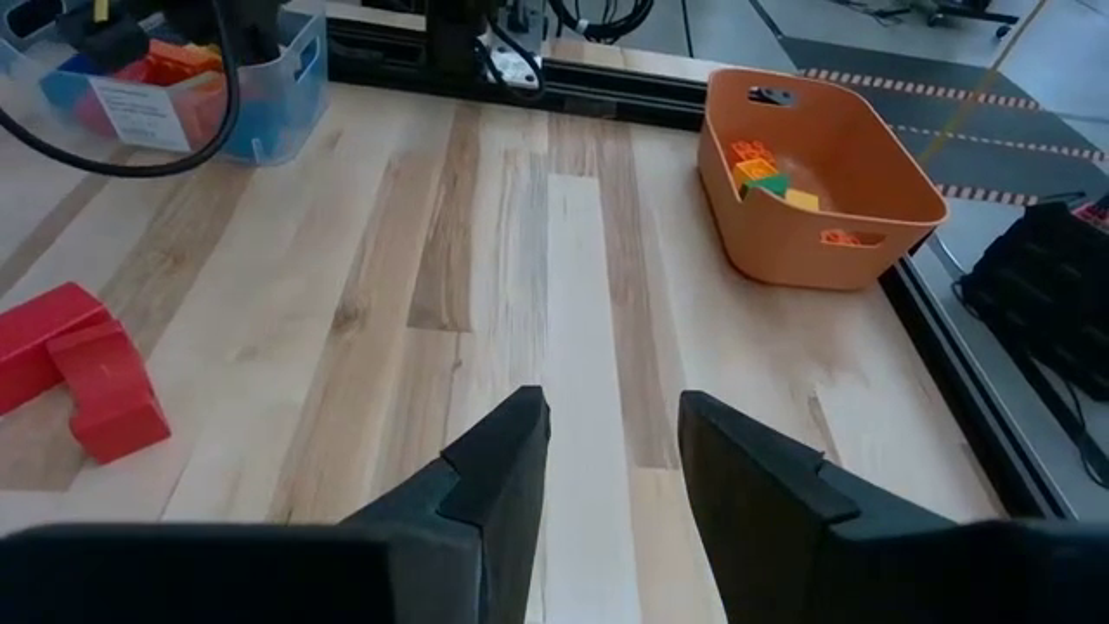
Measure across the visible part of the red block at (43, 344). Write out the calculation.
Real size ≈ 4.0 cm
Edges: (20, 305), (62, 377)
Apparent size = √((62 − 20)² + (377 − 305)²) = 83 px
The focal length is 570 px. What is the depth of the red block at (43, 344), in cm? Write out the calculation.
Depth = focal length × real size / apparent size = 570 × 4.0 / 83 = 27.5 cm
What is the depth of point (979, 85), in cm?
316.0
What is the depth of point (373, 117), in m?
0.494
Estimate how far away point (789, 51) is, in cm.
303.0
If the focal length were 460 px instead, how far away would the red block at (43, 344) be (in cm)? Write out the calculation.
Depth = focal length × real size / apparent size = 460 × 4.0 / 83 = 22.2 cm
